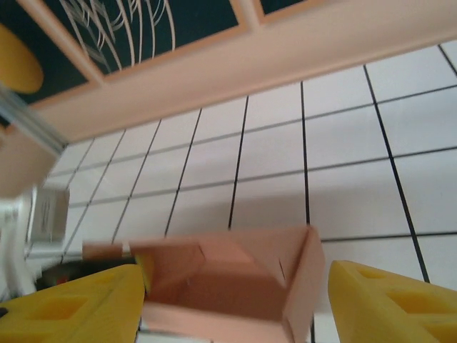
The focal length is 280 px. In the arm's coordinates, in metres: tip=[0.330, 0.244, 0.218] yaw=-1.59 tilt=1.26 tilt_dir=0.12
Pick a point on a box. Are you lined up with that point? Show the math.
Box: pixel (237, 286)
Spot straight below the gripper: below the picture
Gap right in the picture ~ -0.077 m
Gap up in the picture ~ 0.081 m
Picture right, in the arm's axes = (cos(yaw), sin(yaw)) = (cos(-1.59), sin(-1.59)) = (-0.019, -1.000)
Picture up, in the arm's axes = (-sin(yaw), cos(yaw)) = (1.000, -0.019)
Move = gap right * picture right + gap up * picture up = -0.077 * (-0.019, -1.000) + 0.081 * (1.000, -0.019) = (0.082, 0.075) m
Target = tip + move = (0.330, 0.244) + (0.082, 0.075) = (0.412, 0.319) m
Length of the move = sqrt(0.082**2 + 0.075**2) = 0.111 m
Lined up (within 0.02 m)? 0.111 >= 0.02, so no
